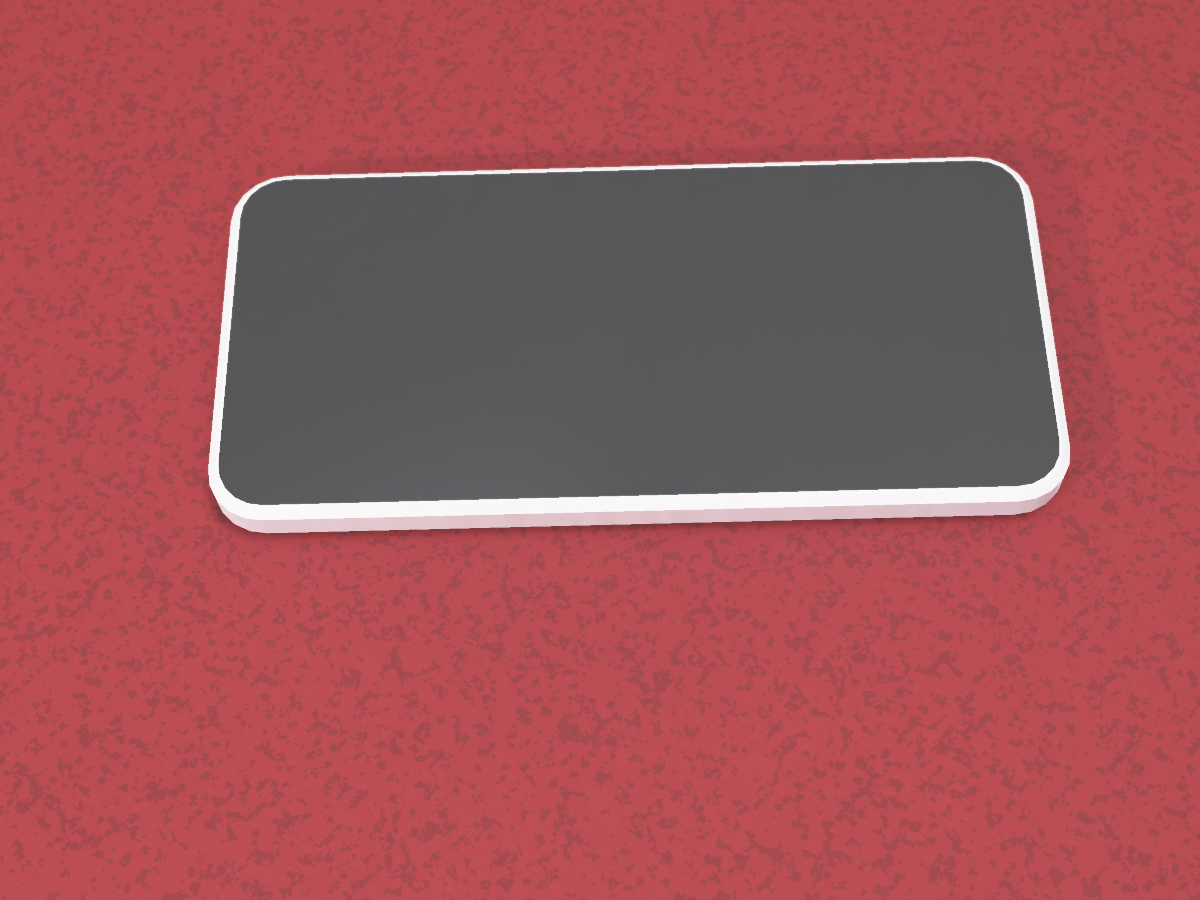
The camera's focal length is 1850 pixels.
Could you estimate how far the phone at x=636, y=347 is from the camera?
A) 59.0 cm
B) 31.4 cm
B

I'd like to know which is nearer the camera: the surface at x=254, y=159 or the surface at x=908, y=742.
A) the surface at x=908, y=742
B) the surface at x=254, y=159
A

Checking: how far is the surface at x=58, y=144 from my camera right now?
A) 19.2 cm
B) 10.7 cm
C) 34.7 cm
C

